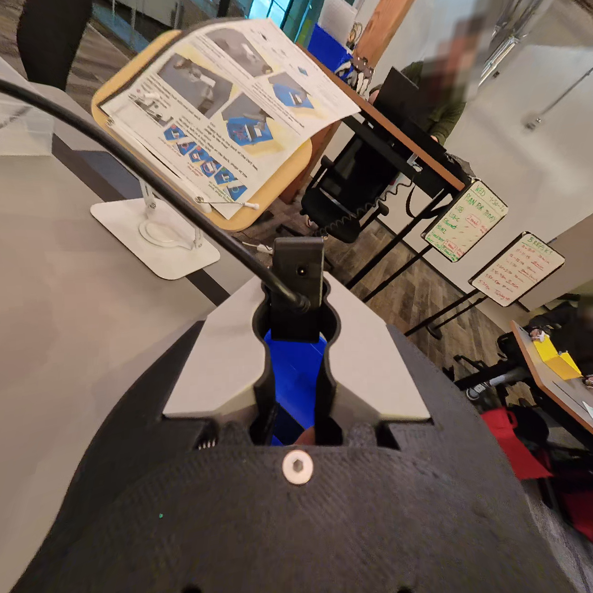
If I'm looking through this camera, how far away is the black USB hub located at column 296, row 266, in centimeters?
10.2 centimetres
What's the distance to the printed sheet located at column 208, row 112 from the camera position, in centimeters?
42.5 centimetres
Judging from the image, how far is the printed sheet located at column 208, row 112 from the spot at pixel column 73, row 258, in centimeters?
33.5 centimetres
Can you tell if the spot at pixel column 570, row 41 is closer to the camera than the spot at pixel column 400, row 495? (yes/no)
no
